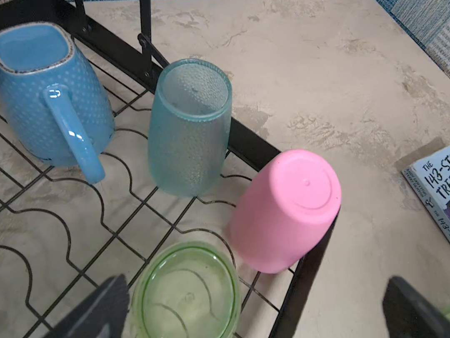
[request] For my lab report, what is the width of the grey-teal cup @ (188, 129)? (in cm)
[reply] 6.6 cm
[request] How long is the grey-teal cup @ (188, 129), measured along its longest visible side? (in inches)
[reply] 5.0 in
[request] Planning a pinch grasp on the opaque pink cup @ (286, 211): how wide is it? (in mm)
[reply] 67 mm
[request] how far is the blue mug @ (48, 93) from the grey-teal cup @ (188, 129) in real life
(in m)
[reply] 0.104 m
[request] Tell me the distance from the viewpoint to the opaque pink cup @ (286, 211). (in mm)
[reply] 197 mm
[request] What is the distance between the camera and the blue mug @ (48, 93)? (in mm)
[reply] 205 mm
